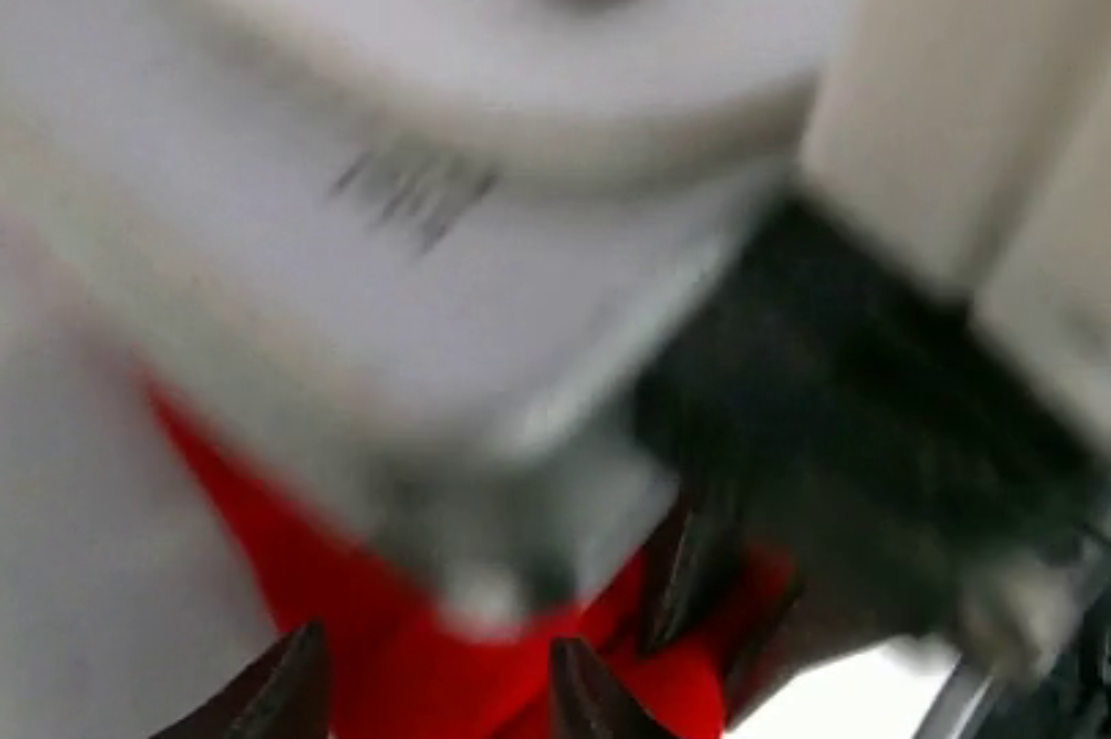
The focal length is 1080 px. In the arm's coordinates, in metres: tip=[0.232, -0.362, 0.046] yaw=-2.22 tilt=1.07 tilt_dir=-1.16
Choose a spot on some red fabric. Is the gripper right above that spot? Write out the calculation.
Red fabric: pixel (436, 712)
Going straight down, the gripper lands at: (304, 635)
Gap right in the image ≈ 0.014 m
Gap up in the image ≈ -0.012 m
Image right, in the arm's axes = (cos(yaw), sin(yaw)) = (cos(-2.22), sin(-2.22)) = (-0.605, -0.797)
Image up, in the arm's axes = (-sin(yaw), cos(yaw)) = (0.797, -0.605)
Move = gap right × image right + gap up × image up = 0.014 × (-0.605, -0.797) + (-0.012) × (0.797, -0.605) = (-0.018, -0.004) m
Goal = tip + move = (0.232, -0.362) + (-0.018, -0.004) = (0.214, -0.366) m
Distance to move = √((-0.018)² + (-0.004)²) = 0.018 m
Lined up (within 0.02 m)? 0.018 < 0.02, so yes
